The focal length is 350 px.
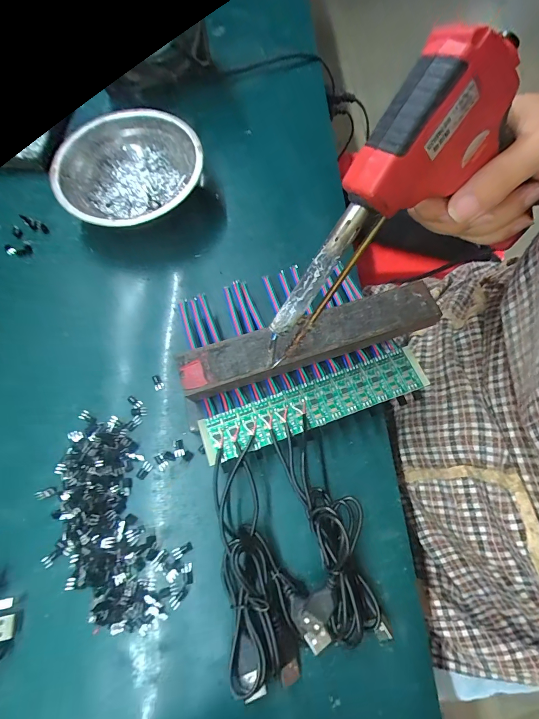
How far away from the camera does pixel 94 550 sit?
227 millimetres

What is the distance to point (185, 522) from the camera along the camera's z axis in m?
0.240

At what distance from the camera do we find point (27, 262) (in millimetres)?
310

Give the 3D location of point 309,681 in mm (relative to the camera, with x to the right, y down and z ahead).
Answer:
(24, 192, 209)

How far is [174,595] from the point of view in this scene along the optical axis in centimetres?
22.3

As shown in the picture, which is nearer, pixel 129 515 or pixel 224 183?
pixel 129 515

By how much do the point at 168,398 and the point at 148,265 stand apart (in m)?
0.120

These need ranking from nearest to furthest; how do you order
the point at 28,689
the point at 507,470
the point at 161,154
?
the point at 28,689 < the point at 507,470 < the point at 161,154

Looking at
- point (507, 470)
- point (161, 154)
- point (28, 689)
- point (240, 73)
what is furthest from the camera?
point (240, 73)

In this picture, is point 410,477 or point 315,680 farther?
point 410,477

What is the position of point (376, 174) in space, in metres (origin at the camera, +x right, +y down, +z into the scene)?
(0.053, -0.091, 0.173)

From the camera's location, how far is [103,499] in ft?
0.785

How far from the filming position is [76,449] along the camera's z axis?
0.253m

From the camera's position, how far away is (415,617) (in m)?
0.221

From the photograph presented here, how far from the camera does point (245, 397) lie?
0.831 feet

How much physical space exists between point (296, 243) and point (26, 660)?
0.355 m

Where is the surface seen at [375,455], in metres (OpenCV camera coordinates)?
(0.077, 0.070, 0.255)

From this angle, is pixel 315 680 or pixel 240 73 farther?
pixel 240 73

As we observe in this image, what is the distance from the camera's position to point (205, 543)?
0.772 feet

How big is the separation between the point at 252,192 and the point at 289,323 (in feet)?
0.652

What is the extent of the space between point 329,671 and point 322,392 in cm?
16.8

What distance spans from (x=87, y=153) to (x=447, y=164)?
0.298 metres

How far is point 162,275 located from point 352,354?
0.572ft
